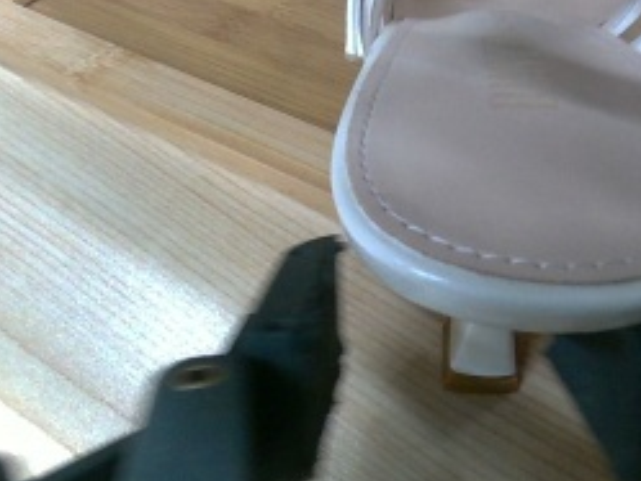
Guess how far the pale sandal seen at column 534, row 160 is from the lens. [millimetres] 83 millimetres
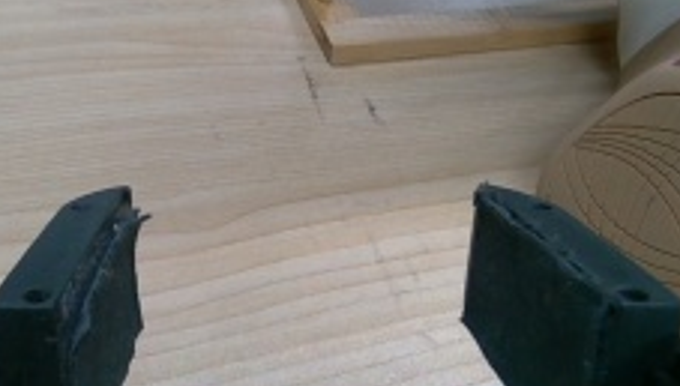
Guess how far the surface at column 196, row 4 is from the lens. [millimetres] 293 millimetres
